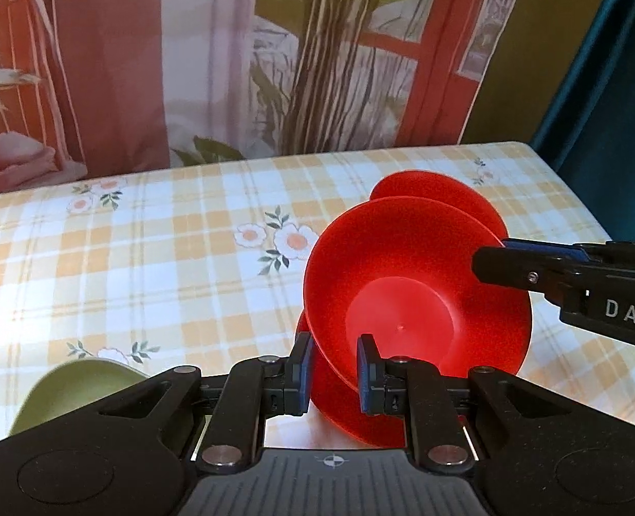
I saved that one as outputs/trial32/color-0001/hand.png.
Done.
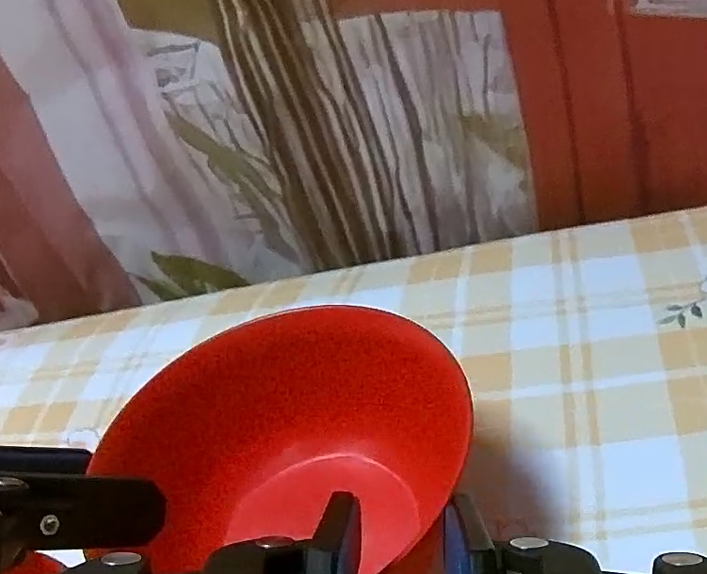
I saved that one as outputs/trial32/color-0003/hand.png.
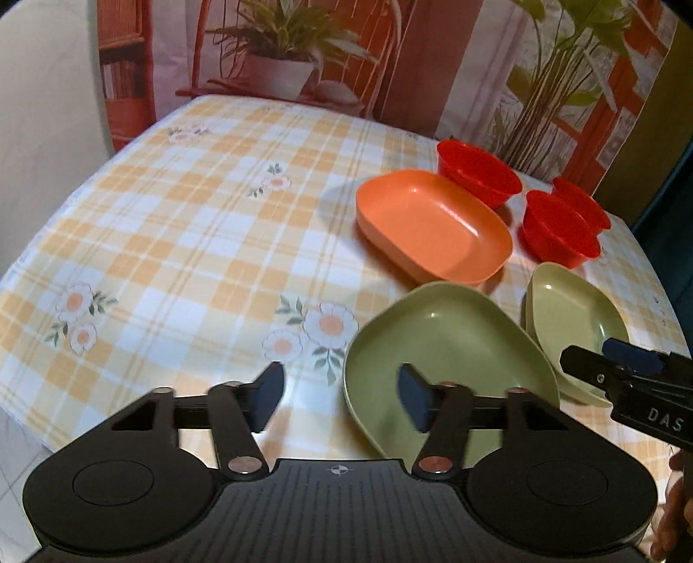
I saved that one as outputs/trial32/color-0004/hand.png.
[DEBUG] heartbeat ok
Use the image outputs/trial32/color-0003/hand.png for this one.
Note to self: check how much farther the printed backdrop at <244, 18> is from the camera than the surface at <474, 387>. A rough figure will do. approximately 8cm
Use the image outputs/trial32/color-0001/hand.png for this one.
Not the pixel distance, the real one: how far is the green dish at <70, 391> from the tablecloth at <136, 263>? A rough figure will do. approximately 13cm
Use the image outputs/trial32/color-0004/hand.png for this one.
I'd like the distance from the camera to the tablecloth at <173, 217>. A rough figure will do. approximately 28cm
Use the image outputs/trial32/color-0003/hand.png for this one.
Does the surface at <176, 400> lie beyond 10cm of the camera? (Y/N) Y
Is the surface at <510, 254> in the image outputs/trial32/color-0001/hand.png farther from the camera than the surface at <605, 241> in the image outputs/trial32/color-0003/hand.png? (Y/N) N
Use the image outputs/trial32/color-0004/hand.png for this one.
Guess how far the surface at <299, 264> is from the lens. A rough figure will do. approximately 27cm
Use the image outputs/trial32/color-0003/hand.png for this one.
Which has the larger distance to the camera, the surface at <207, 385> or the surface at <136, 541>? the surface at <207, 385>
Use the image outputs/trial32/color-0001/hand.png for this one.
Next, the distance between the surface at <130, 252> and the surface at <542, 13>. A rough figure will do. approximately 60cm
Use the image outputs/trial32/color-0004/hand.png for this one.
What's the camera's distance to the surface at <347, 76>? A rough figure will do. approximately 53cm
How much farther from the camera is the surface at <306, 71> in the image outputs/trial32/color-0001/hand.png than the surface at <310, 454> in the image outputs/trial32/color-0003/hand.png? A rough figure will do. 17cm
